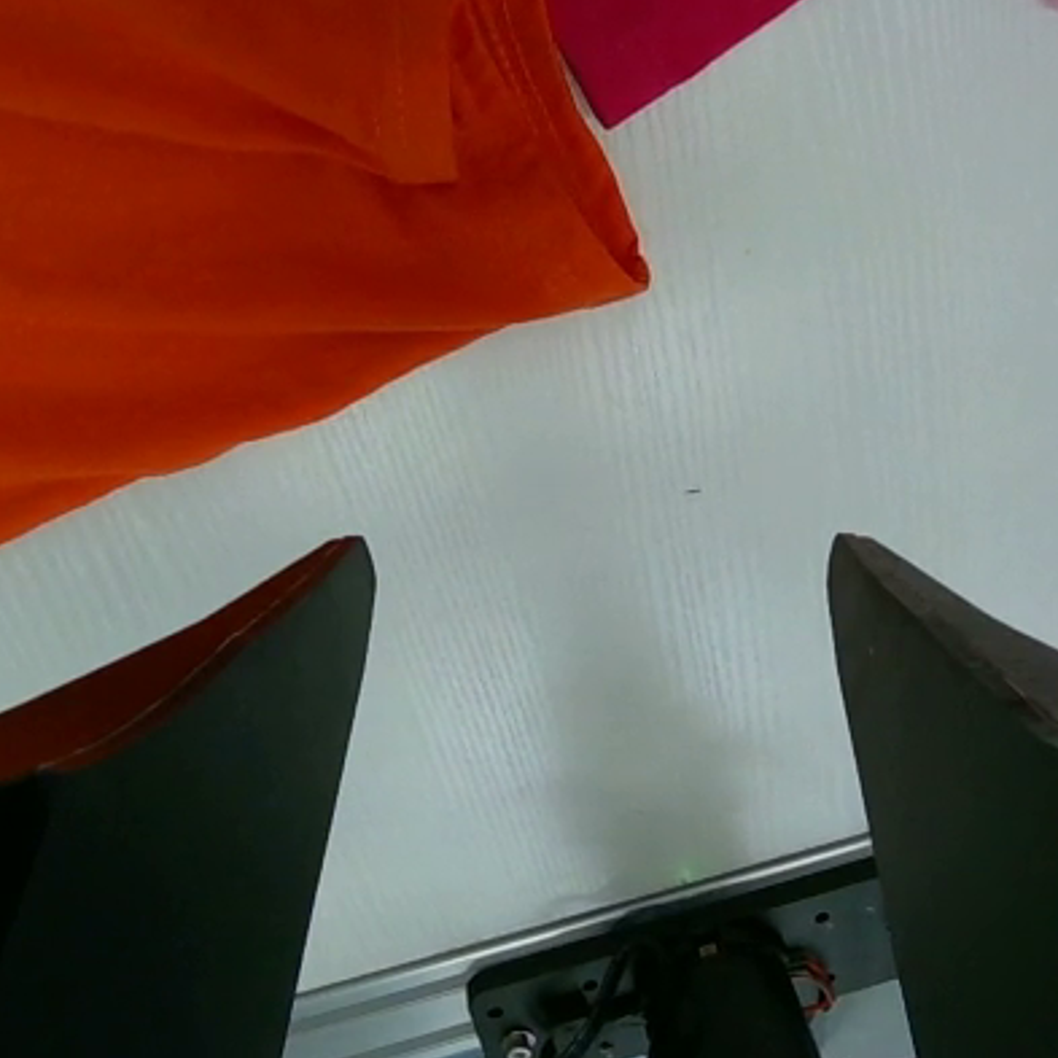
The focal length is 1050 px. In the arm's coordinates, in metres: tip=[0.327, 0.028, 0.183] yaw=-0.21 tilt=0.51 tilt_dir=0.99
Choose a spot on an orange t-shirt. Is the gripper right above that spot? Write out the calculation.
Orange t-shirt: at (162, 125)
Where the gripper would land: (491, 274)
Gap right in the image ≈ -0.078 m
Gap up in the image ≈ 0.045 m
Image right, in the arm's axes = (cos(yaw), sin(yaw)) = (cos(-0.21), sin(-0.21)) = (0.978, -0.208)
Image up, in the arm's axes = (-sin(yaw), cos(yaw)) = (0.208, 0.978)
Move = gap right · image right + gap up · image up = -0.078 · (0.978, -0.208) + 0.045 · (0.208, 0.978) = (-0.067, 0.060) m
New position = tip + move = (0.327, 0.028) + (-0.067, 0.060) = (0.260, 0.088) m
Distance to move = √((-0.067)² + 0.060²) = 0.090 m
Lined up (within 0.02 m)? 0.090 ≥ 0.02, so no
